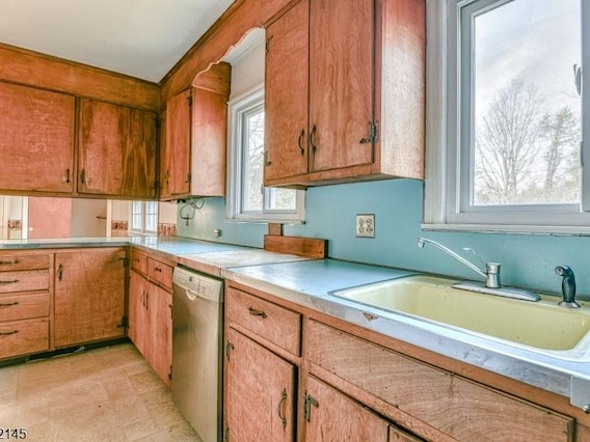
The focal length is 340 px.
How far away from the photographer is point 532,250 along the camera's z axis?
1118 mm

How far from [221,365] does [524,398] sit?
1.20 m

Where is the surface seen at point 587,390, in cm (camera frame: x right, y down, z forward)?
(44, 26, 51)

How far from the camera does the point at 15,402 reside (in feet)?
6.73

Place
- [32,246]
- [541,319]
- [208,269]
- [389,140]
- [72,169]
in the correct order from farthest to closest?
[72,169] → [32,246] → [208,269] → [389,140] → [541,319]

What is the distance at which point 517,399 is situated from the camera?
595mm

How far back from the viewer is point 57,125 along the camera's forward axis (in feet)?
9.77

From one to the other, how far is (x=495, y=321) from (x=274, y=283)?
2.36ft

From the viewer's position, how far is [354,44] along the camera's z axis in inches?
52.6

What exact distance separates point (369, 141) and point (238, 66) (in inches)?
76.1

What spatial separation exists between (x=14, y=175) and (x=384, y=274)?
306 centimetres

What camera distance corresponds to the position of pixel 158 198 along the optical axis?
3.57m

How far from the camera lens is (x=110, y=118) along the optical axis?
127 inches

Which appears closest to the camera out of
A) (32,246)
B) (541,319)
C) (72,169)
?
(541,319)

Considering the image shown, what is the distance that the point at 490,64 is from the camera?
4.33 ft

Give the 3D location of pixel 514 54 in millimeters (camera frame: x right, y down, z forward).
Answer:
(823, -624, 1262)

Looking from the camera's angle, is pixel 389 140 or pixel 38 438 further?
pixel 38 438

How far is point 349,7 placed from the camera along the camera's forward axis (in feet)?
4.45

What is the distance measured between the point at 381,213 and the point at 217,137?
5.86ft

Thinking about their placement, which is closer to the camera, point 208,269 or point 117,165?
point 208,269

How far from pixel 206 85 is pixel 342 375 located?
256 cm

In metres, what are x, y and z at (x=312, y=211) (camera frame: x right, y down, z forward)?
(0.10, -0.06, 2.00)

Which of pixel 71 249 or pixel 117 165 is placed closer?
pixel 71 249
